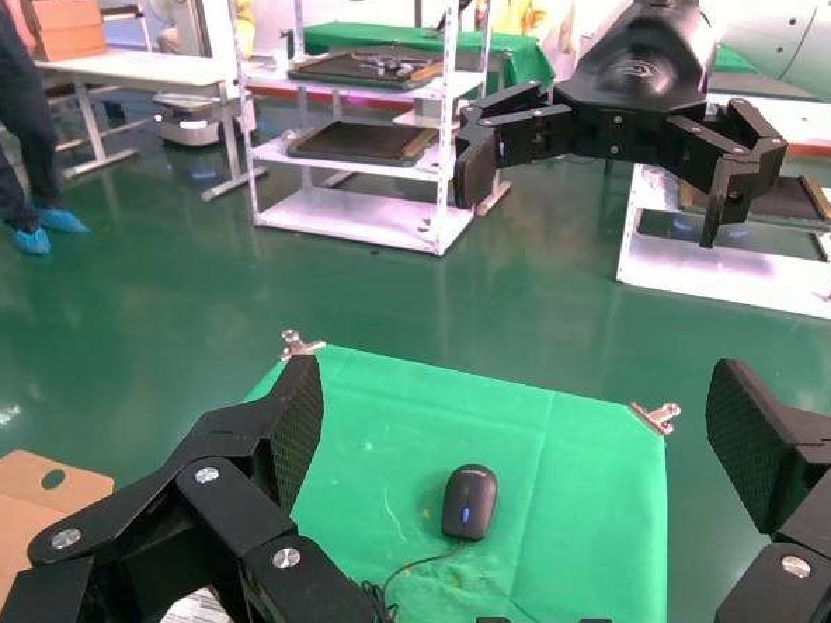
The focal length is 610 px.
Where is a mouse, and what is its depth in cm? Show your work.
Pixel: (468, 501)
Edges: (463, 539), (476, 464)
Span in pixels = √((476 − 463)² + (539 − 464)²) = 76 px
Actual span ≈ 8.5 cm
Depth = focal length × actual span ÷ span in pixels = 610 × 8.5 ÷ 76 = 68.2 cm
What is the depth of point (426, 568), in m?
0.65
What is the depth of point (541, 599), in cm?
62.7
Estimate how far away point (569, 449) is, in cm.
81.4
